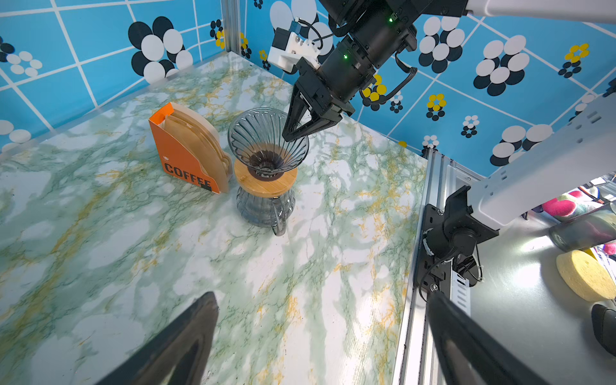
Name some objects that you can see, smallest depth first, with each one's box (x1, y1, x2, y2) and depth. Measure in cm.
1. glass coffee carafe: [228, 108, 309, 236], 31.7 cm
2. orange coffee filter box: [149, 103, 228, 194], 37.6 cm

